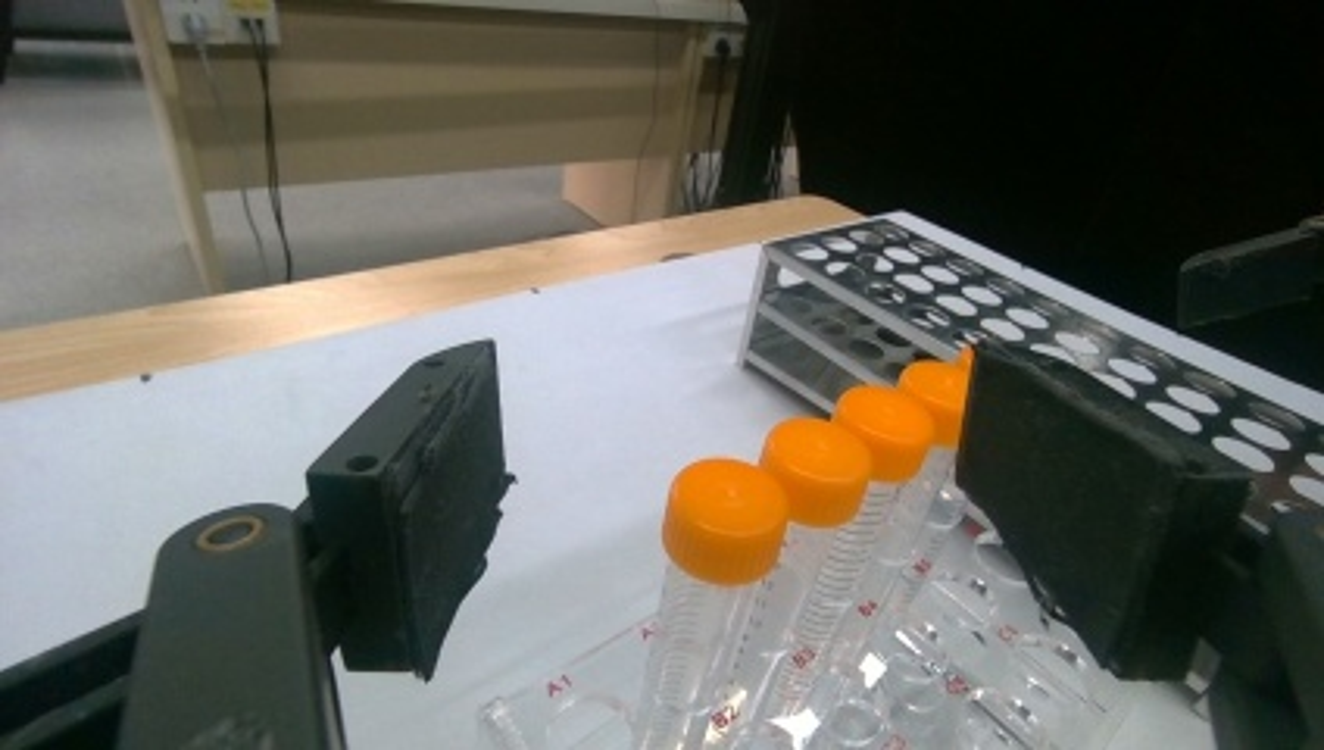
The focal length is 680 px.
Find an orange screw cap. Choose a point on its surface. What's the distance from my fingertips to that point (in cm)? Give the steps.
Where the fingertips would meet: pixel (722, 387), depth ≈ 11.2 cm
Orange screw cap: pixel (879, 414), depth ≈ 14.2 cm
Ahead = object depth - fingertip depth = 14.2 - 11.2 = 3.0 cm
Right of the fingertips ≈ 3.6 cm
Down from the fingertips ≈ 0.6 cm
Total distance = sqrt(ahead^2 + right^2 + down^2) = sqrt(3.0^2 + 3.6^2 + 0.6^2) = 4.7 cm
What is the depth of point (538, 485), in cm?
28.1
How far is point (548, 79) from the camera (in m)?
1.568
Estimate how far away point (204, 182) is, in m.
1.296
